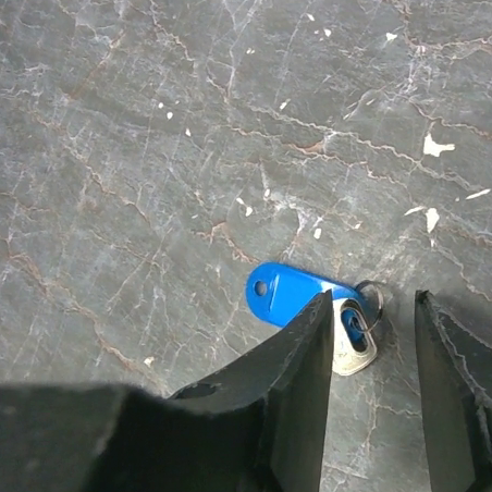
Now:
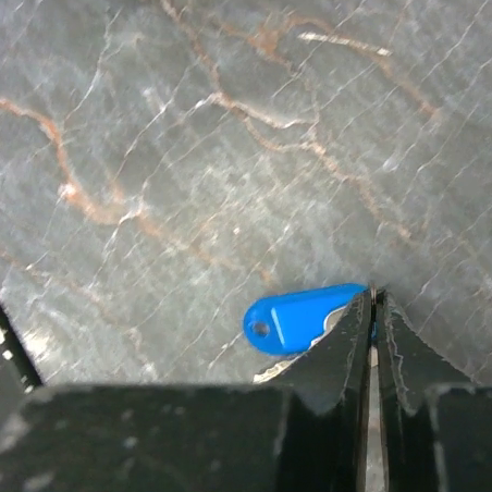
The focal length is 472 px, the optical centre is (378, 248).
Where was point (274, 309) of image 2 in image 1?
moved
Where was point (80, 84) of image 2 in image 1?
out of view
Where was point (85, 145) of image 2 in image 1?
out of view
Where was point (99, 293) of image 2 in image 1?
out of view
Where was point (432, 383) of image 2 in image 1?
on the gripper
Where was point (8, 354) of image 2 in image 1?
out of view
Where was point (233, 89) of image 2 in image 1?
out of view
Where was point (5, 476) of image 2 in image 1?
on the gripper
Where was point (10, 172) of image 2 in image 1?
out of view
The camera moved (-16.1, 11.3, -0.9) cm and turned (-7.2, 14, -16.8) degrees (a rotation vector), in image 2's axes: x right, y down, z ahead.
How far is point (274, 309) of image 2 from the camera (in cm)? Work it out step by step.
Match in image 1: it moved, so can't triangulate
Estimated depth: about 15.6 cm
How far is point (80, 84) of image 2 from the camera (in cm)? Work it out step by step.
Match in image 1: out of view, so can't triangulate
Estimated depth: about 17.6 cm
